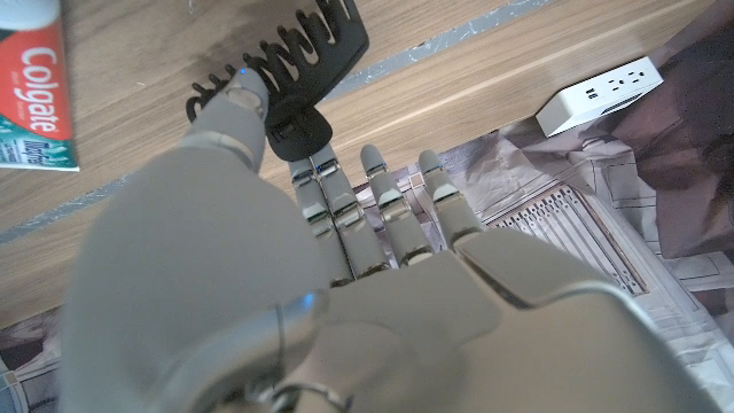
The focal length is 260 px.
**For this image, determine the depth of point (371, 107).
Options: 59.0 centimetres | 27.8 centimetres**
27.8 centimetres

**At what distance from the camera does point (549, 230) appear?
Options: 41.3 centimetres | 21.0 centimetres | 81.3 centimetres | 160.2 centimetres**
41.3 centimetres

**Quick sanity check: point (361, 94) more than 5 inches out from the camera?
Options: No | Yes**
Yes

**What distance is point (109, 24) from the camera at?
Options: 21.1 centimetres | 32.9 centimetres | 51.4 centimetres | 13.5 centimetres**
13.5 centimetres

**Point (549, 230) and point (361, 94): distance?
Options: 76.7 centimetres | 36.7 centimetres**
36.7 centimetres

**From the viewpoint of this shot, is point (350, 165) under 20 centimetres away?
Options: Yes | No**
No

